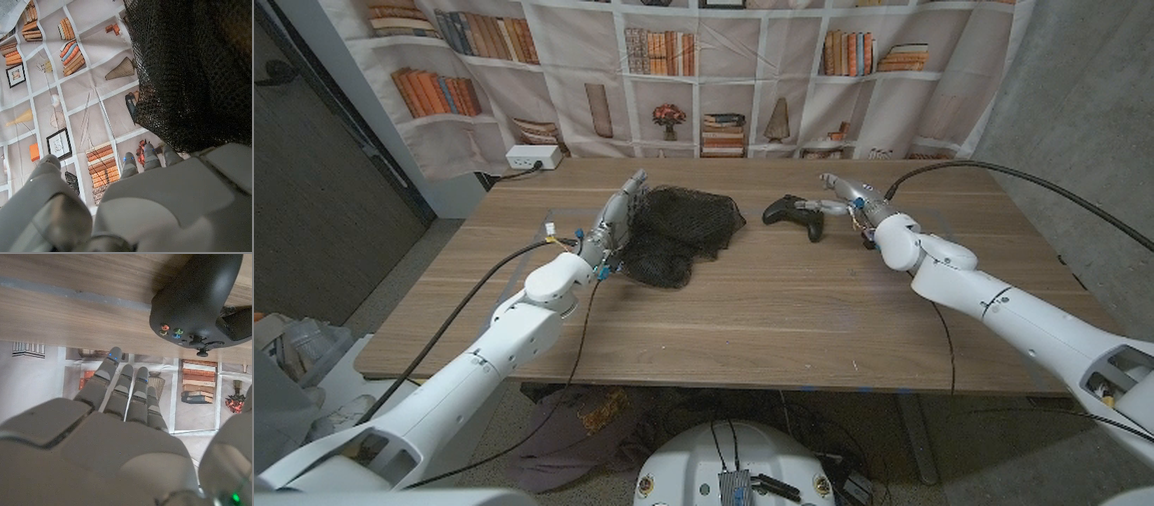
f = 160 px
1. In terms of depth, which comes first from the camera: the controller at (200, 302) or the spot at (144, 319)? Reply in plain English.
That's the controller at (200, 302).
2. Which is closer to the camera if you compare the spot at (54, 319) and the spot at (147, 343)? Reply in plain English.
The spot at (54, 319) is closer.
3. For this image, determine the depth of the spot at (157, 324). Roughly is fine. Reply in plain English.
Close to 16 cm.
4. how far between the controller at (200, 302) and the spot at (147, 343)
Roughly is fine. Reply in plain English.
Best guess: 25 cm.
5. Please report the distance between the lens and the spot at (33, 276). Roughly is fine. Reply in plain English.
Approximately 18 cm.
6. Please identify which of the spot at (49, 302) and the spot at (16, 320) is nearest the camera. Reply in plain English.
The spot at (49, 302), by the look of it.
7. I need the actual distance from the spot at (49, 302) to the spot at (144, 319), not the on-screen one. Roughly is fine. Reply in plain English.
Estimated: 13 cm.
